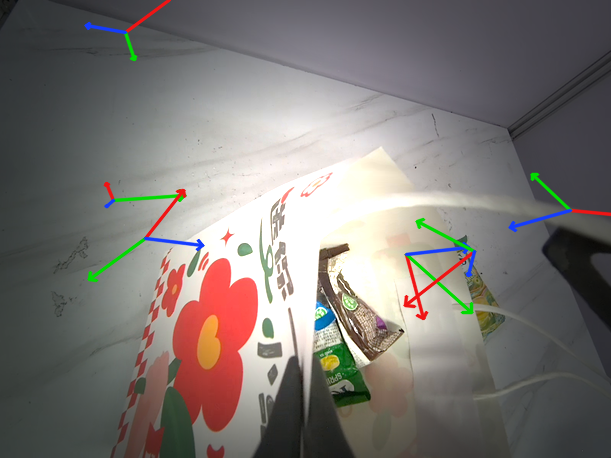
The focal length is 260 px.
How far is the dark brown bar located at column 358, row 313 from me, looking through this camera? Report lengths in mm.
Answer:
242
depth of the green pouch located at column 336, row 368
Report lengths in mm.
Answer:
234
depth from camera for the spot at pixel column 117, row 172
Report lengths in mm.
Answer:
368
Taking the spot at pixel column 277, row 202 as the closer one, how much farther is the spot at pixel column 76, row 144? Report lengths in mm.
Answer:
231
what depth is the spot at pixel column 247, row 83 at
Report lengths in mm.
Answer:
502
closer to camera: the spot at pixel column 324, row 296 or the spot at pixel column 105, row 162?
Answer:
spot at pixel column 324, row 296
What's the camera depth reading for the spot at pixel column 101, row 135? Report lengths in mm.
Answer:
380
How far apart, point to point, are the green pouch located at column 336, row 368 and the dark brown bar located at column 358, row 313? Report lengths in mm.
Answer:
50
